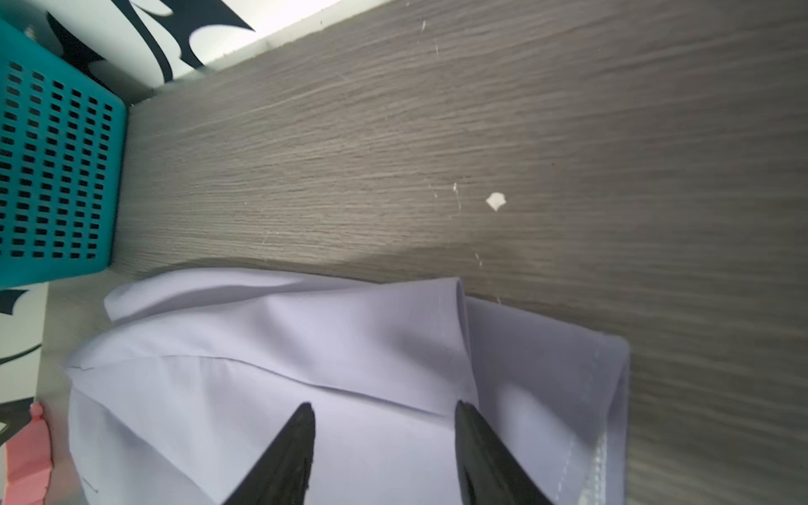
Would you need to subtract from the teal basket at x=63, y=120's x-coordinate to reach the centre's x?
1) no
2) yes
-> 1
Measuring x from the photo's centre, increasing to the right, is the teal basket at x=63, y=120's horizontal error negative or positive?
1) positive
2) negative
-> 2
